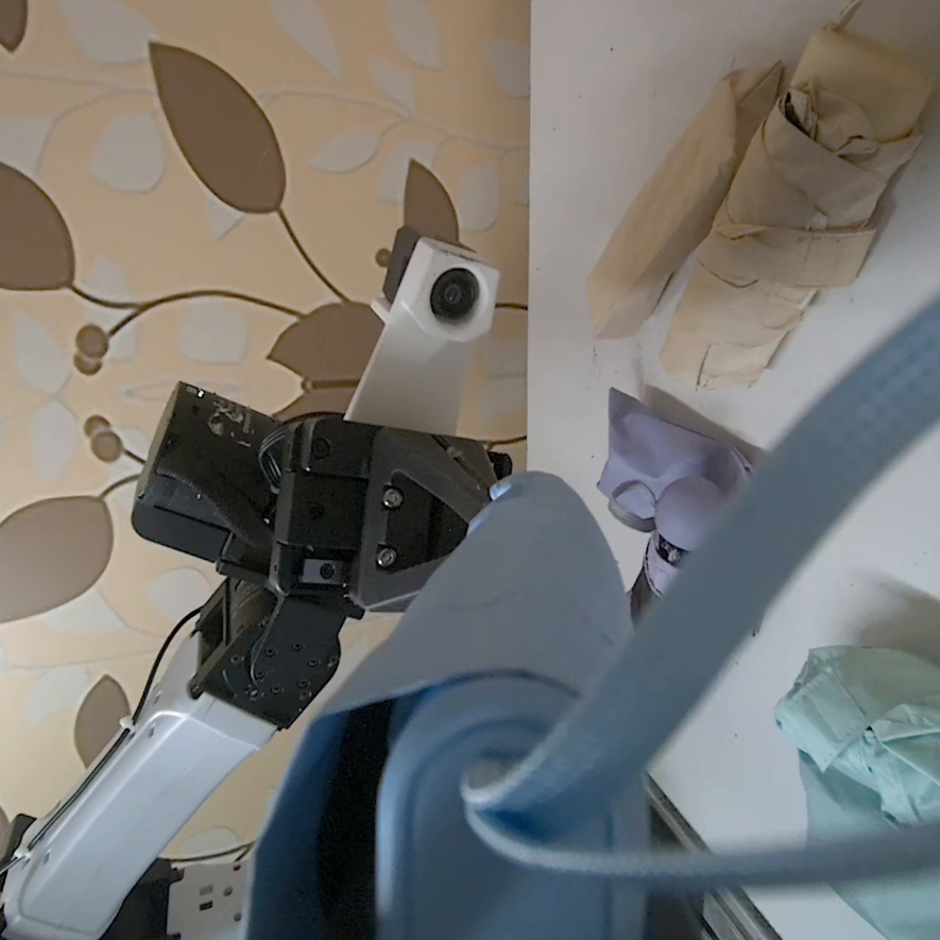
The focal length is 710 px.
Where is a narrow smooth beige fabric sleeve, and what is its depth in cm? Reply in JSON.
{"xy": [655, 239], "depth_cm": 40.7}
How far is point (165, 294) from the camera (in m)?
0.670
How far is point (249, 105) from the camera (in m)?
0.651
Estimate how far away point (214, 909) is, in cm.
44.2
